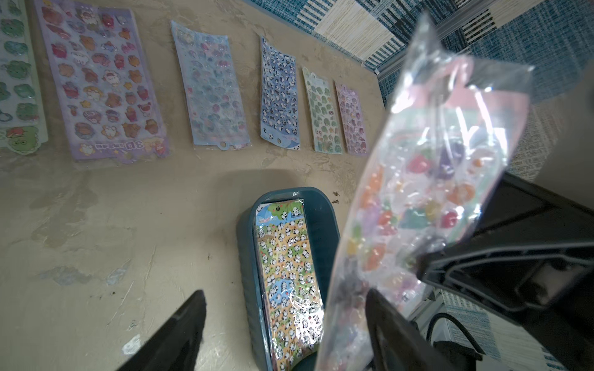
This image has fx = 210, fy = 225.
Operator: How far forward until the jaws are level with the panda sheet located at (286,256)? Round it. Tell me briefly.
Robot: About 18 cm.
Operator: Is the fingertip distance to the teal box located at (247,231) shorter than 10 cm?
Robot: no
